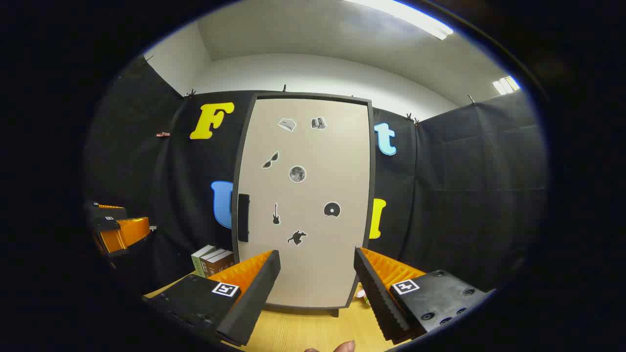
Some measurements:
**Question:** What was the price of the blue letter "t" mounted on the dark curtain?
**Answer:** The photo cannot show its price.

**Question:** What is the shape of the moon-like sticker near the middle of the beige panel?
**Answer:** The moon-like sticker is round.

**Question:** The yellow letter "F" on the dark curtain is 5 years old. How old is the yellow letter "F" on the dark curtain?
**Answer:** 5 years old

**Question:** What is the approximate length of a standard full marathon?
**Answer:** A standard full marathon is approximately 42.2 kilometres long.

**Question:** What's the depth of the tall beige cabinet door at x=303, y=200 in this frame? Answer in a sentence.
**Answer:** The camera's distance to the tall beige cabinet door at x=303, y=200 comes out to 39.1 centimeters.

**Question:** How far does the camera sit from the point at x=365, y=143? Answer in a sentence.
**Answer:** The range from the camera to the point at x=365, y=143 is 41.8 centimeters.

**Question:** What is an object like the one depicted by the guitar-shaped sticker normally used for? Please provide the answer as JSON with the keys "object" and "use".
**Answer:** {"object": "guitar", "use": "playing music"}

